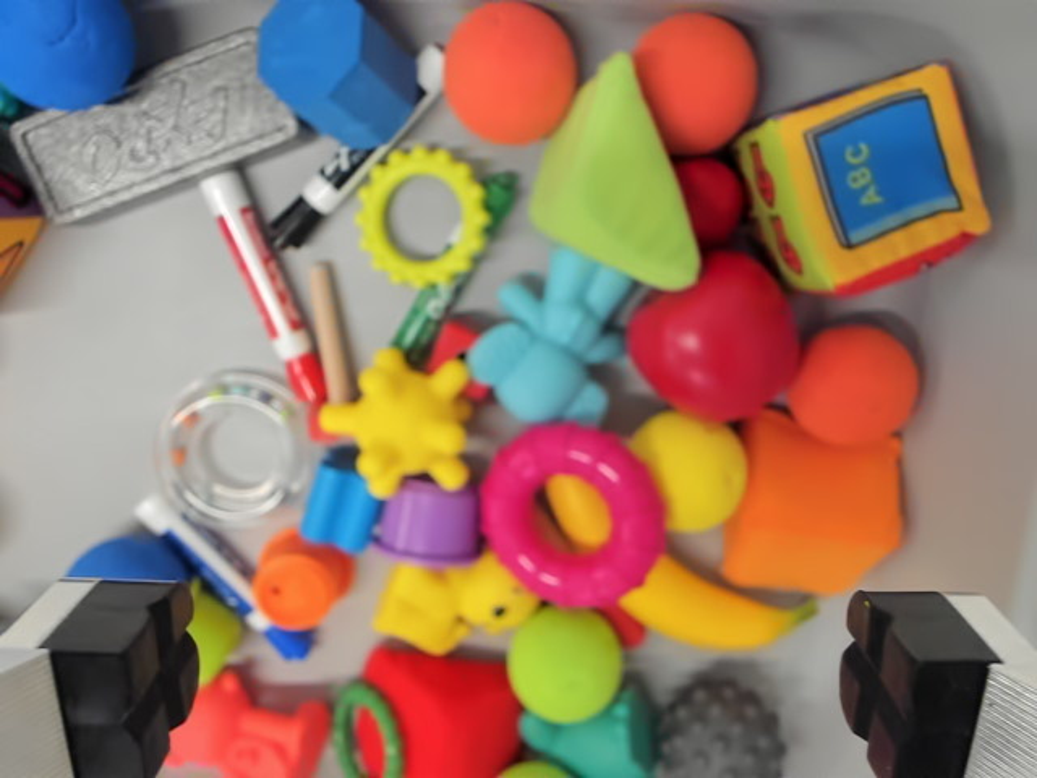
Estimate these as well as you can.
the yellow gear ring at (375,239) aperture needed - 6.0 cm
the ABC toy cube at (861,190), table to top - 7.0 cm
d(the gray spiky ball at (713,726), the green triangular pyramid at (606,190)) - 27.0 cm
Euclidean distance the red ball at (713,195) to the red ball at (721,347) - 6.6 cm
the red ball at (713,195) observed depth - 37.7 cm
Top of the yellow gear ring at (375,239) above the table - 2.6 cm
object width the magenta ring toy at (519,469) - 8.8 cm
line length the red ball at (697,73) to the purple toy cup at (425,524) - 23.1 cm
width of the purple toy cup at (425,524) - 4.6 cm
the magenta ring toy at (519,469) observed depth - 40.9 cm
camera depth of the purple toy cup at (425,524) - 41.2 cm
